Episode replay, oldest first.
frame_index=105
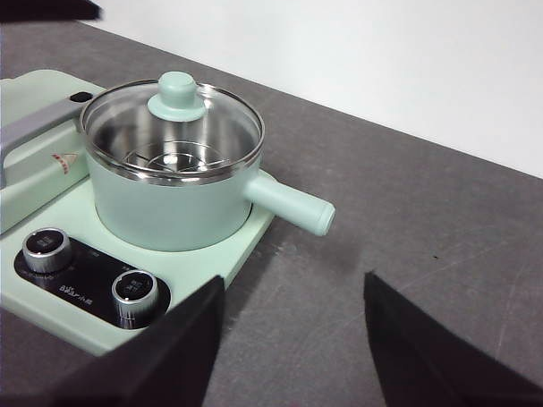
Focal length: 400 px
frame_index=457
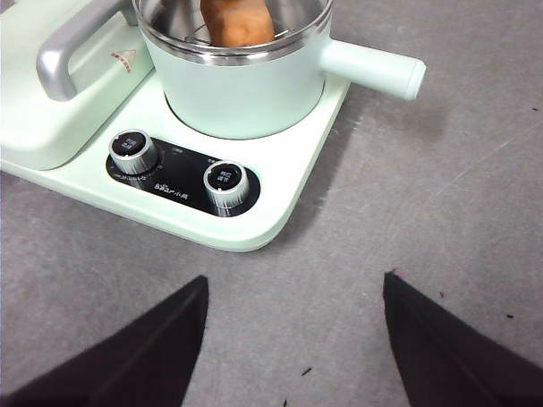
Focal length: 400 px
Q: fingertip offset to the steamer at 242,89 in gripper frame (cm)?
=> 3.9 to the left / 3.3 up / 21.0 forward
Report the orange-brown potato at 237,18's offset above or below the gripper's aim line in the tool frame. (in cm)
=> 8.4 up
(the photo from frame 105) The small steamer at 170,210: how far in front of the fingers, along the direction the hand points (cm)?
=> 20.3
